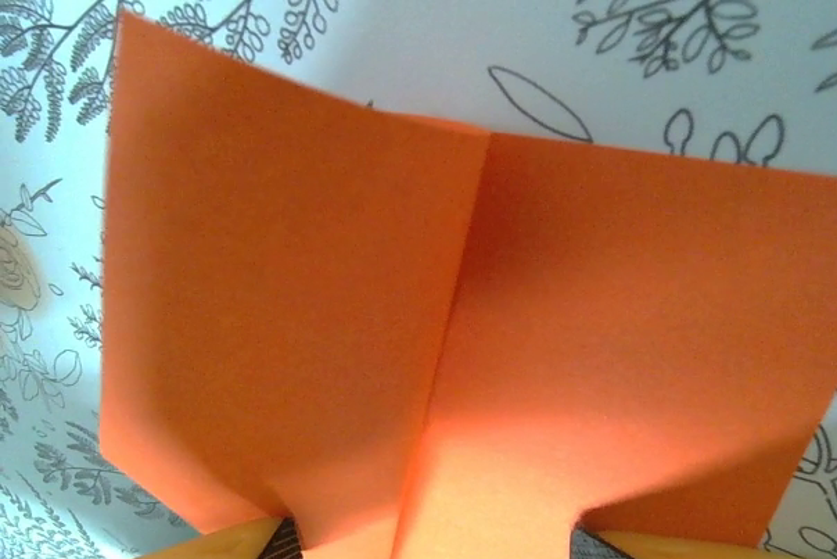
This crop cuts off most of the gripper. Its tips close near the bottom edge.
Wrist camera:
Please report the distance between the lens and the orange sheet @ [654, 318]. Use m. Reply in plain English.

Judging by eye, the orange sheet @ [654, 318] is 0.065 m from the camera.

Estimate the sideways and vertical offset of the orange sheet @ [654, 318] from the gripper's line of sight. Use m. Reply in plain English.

Depth aside, aligning with the orange sheet @ [654, 318] needs a move of 0.024 m right and 0.046 m up.

